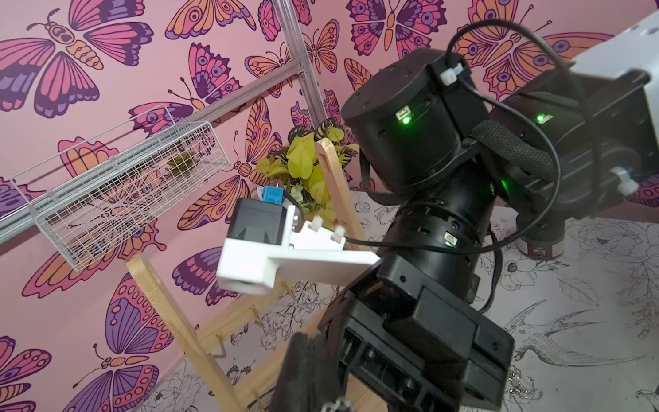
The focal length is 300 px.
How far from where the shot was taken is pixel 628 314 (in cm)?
46.6

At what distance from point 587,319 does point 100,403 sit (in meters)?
0.84

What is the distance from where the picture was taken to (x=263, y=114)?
2.564 feet

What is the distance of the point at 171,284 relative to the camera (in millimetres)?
643

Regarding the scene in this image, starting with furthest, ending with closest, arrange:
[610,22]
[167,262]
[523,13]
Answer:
[167,262] > [523,13] > [610,22]

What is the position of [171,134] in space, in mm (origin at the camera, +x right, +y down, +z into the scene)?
(-329, -139, 587)

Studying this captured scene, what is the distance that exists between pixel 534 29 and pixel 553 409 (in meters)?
0.55

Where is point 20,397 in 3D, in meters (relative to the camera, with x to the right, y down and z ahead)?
(-0.504, 0.292, 0.473)

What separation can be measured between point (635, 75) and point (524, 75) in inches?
18.86

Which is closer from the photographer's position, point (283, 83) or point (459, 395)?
point (459, 395)

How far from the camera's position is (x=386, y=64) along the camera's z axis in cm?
71.6

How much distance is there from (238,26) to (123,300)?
0.63 meters

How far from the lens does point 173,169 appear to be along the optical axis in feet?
1.81

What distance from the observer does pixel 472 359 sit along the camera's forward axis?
0.14 metres

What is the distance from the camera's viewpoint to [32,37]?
0.44 m

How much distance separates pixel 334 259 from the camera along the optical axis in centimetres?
16.1

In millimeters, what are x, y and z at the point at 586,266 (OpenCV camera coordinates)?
(429, 92, 541)

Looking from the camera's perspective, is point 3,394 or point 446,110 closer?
point 446,110

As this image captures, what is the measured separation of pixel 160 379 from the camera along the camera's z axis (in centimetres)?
64.0

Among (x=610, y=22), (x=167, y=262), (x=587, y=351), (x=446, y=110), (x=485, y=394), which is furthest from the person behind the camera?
(x=167, y=262)

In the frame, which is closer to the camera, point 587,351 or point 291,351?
point 291,351

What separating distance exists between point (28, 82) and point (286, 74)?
1.745ft

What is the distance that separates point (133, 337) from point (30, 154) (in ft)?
1.21
